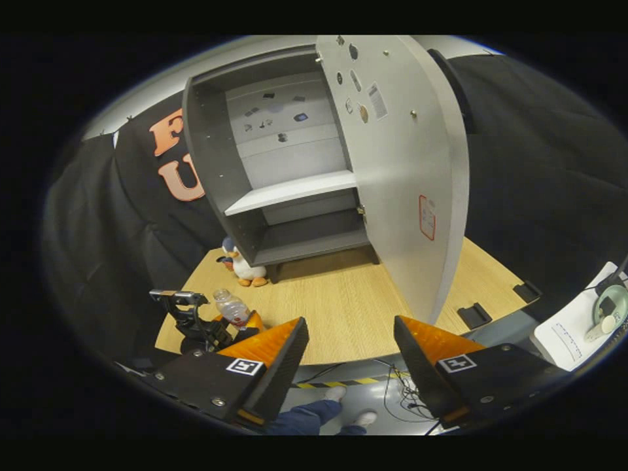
Question: Pixel (313, 317) vs pixel (376, 269): is the first one farther from the camera? Reply YES or NO.
Answer: NO

Question: Tell me if pixel (406, 352) is farther away than pixel (301, 89). Reply YES or NO.
Answer: NO

Question: Tell me how far into the scene pixel (244, 226) sits, measured from the camera. Give it in inches. Roughly is fine. Tell me briefly.
Answer: Maybe 28 inches.

Question: what's the real distance pixel (292, 133) to pixel (376, 269)
Give it in inches. Roughly is fine. Tell me briefly.
Answer: My estimate is 27 inches.

Question: What depth would a depth sensor at the camera report for pixel (292, 133) (inches)? Roughly is fine. Tell me briefly.
Answer: Close to 30 inches.

Question: Tell me the distance between the camera and pixel (309, 264). Give it in inches. Roughly is fine. Tell me briefly.
Answer: Estimated at 31 inches.

Question: Estimate the real-world distance between pixel (244, 226) and pixel (406, 352). Give it in inches. Roughly is fine. Tell me briefly.
Answer: About 27 inches apart.

